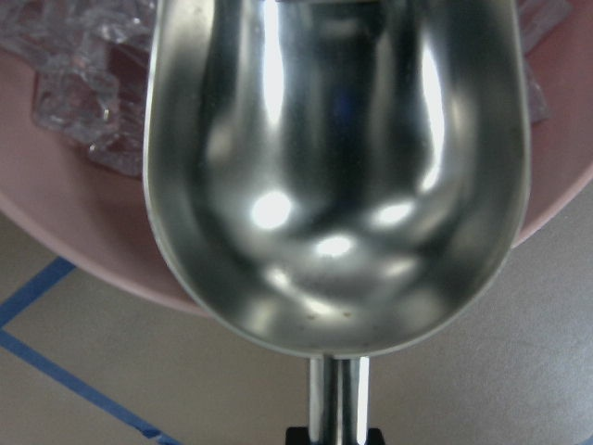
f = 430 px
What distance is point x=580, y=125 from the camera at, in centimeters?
13.1
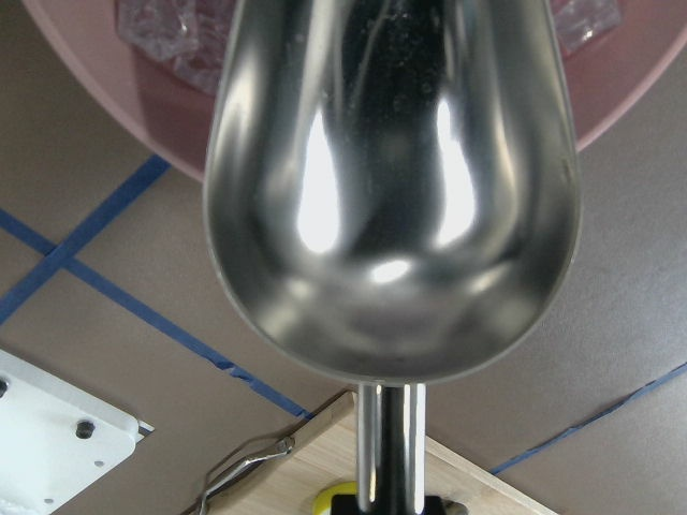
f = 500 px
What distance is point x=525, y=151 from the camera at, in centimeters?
10.3
